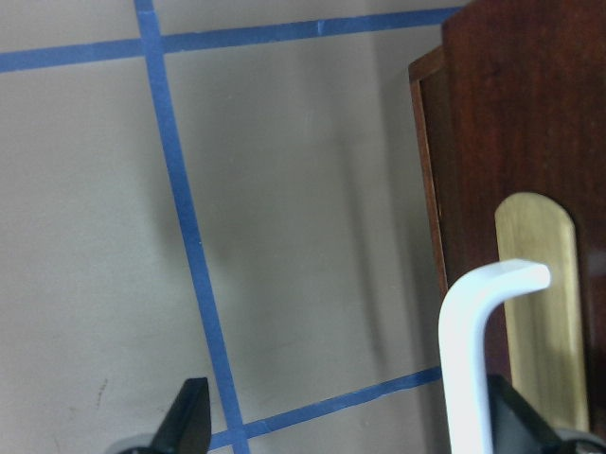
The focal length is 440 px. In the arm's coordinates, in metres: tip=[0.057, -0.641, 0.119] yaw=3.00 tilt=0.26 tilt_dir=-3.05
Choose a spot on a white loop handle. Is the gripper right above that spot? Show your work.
White loop handle: at (470, 360)
Where the gripper would land: (278, 310)
Gap right in the picture ≈ 0.033 m
Gap up in the picture ≈ 0.017 m (as if seen from straight overhead; perspective puts the point's pixel below the landing spot)
Picture right, in the arm's axes = (cos(yaw), sin(yaw)) = (cos(3.00), sin(3.00)) = (-0.990, 0.141)
Picture up, in the arm's axes = (-sin(yaw), cos(yaw)) = (-0.141, -0.990)
Move = gap right × picture right + gap up × picture up = 0.033 × (-0.990, 0.141) + 0.017 × (-0.141, -0.990) = (-0.035, -0.012) m
Target = tip + move = (0.057, -0.641) + (-0.035, -0.012) = (0.022, -0.653) m
Length of the move = √((-0.035)² + (-0.012)²) = 0.037 m
Lined up (within 0.02 m)? 0.037 ≥ 0.02, so no
